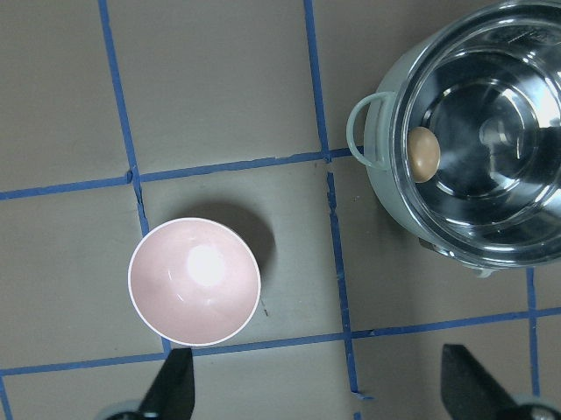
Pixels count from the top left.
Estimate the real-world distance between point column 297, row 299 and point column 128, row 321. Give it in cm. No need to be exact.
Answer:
roughly 23 centimetres
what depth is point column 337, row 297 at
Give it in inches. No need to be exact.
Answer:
Approximately 21 inches.
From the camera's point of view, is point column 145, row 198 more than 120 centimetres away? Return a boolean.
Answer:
False
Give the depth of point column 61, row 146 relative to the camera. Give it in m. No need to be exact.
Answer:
Around 0.51 metres.
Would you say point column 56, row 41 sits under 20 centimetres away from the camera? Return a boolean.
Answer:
False
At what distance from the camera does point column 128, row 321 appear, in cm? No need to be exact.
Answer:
Roughly 54 centimetres from the viewpoint.
